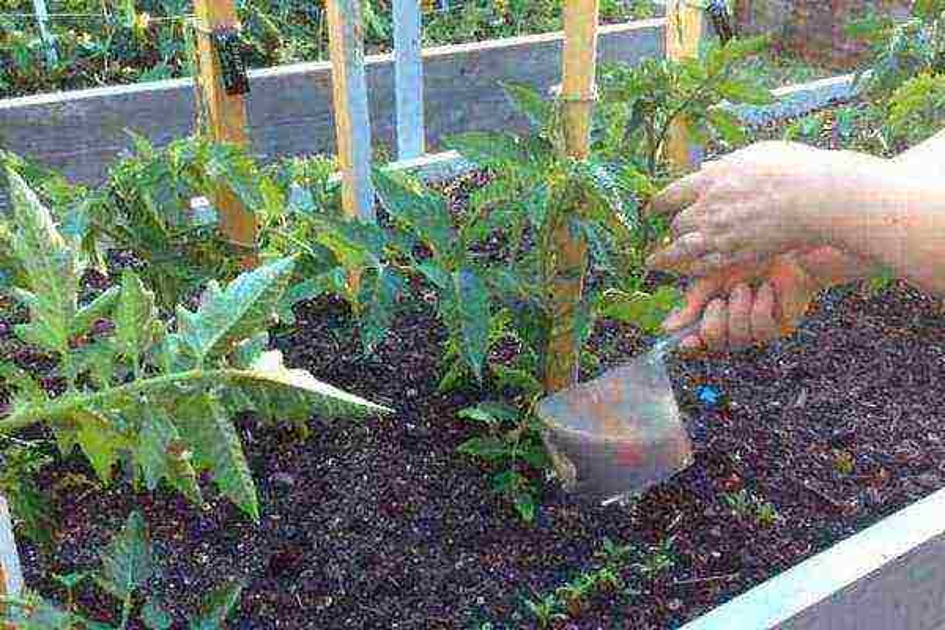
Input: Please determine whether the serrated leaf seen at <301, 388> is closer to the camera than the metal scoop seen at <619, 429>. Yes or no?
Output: yes
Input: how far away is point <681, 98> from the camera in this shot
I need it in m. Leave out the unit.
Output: 1.38
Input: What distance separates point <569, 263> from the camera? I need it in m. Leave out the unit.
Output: 1.31
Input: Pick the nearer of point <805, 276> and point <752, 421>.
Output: point <805, 276>
